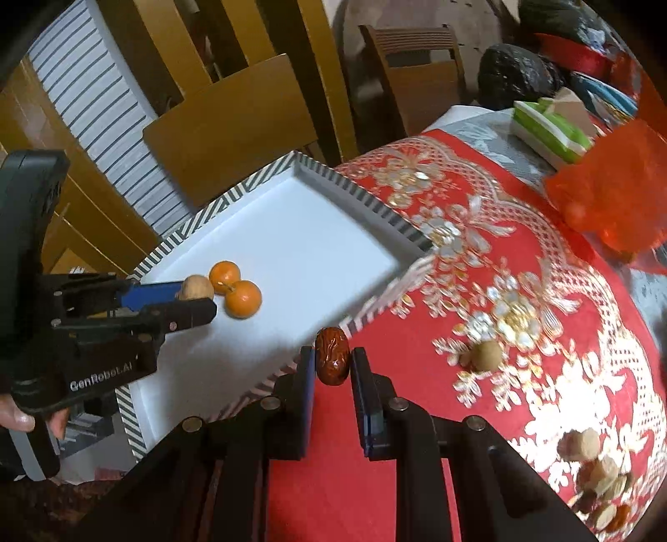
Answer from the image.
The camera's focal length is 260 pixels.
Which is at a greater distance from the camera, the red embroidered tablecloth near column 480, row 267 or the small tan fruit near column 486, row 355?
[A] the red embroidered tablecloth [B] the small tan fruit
[A] the red embroidered tablecloth
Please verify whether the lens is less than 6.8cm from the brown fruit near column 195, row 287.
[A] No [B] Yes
[A] No
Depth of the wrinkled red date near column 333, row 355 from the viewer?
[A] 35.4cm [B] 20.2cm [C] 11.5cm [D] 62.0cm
[C] 11.5cm
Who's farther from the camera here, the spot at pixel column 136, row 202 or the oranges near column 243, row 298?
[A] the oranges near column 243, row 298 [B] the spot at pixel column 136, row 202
[B] the spot at pixel column 136, row 202
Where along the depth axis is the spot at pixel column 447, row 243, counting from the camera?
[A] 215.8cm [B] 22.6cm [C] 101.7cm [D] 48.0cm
[B] 22.6cm
